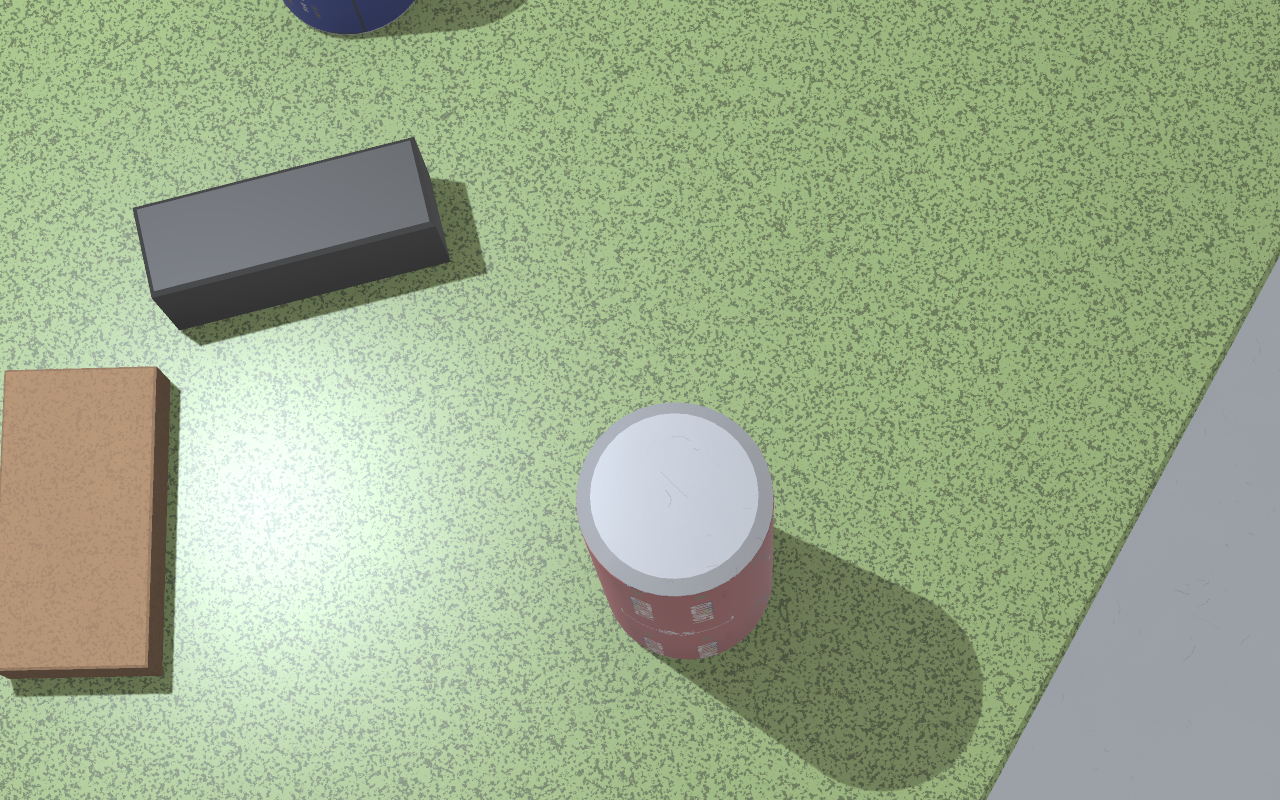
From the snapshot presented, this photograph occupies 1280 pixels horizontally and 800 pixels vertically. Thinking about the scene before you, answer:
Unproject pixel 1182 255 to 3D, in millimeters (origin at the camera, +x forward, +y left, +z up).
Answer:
(831, -176, 47)

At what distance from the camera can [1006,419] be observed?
822mm

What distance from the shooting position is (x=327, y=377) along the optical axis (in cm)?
83.5

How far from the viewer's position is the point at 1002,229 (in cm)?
83.6

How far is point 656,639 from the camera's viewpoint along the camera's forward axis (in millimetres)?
771

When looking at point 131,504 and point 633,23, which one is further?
point 633,23

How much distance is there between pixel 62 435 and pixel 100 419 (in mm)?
13

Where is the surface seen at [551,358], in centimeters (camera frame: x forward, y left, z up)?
(83.3, 2.9, 1.3)

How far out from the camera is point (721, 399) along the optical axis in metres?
0.828

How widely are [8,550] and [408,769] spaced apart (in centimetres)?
14.3

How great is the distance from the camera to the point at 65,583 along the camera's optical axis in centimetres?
80.2

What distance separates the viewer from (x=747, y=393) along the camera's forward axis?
828mm

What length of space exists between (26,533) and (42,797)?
0.083 m

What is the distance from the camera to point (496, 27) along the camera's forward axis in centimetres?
86.1

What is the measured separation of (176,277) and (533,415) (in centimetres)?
12.2
